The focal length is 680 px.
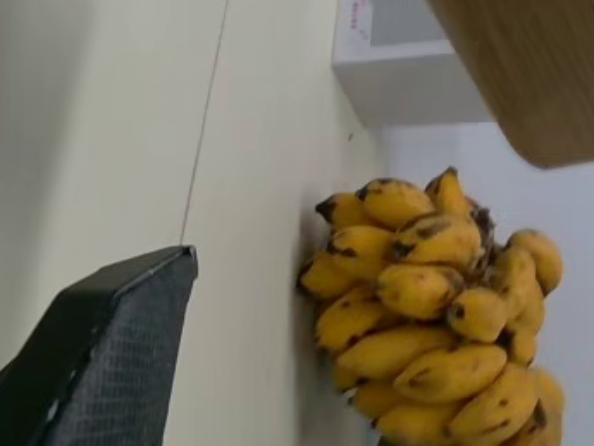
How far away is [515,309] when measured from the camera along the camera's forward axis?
1.409 feet

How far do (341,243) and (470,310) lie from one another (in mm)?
86

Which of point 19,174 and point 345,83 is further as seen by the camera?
point 345,83

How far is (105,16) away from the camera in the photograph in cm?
22.3

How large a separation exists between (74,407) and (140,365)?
0.017 m

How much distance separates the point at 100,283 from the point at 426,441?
1.158 ft

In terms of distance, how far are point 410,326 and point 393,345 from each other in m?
0.017

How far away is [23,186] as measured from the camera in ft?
0.627

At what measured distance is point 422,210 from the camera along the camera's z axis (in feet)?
1.391

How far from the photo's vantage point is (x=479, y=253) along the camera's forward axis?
16.85 inches

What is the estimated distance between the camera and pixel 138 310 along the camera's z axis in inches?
3.20

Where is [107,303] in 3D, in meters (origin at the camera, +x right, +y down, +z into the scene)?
(-0.020, 0.009, 0.075)

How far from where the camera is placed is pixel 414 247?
403 mm

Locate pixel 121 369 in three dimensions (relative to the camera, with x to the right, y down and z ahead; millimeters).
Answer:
(-19, 16, 75)

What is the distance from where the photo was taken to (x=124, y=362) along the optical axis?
77 mm

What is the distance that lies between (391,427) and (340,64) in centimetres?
25.7

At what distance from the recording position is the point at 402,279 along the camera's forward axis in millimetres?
395

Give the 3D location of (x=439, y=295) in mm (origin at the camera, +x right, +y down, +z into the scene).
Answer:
(85, 43, 401)
